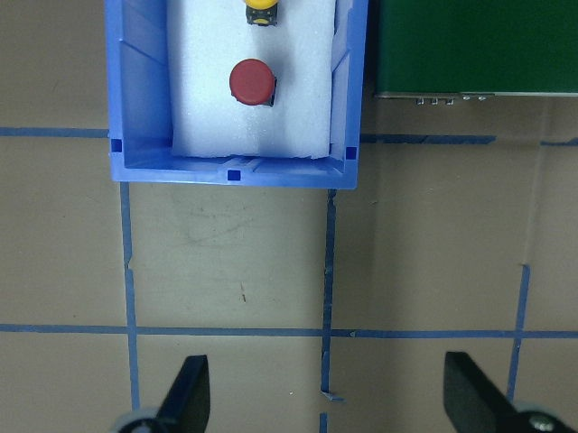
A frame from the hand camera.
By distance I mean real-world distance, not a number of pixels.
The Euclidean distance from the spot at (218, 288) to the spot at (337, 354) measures 16.9 centimetres.
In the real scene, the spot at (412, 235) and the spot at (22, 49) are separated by 47.7 centimetres, point to point.
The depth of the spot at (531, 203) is 48.6 centimetres.
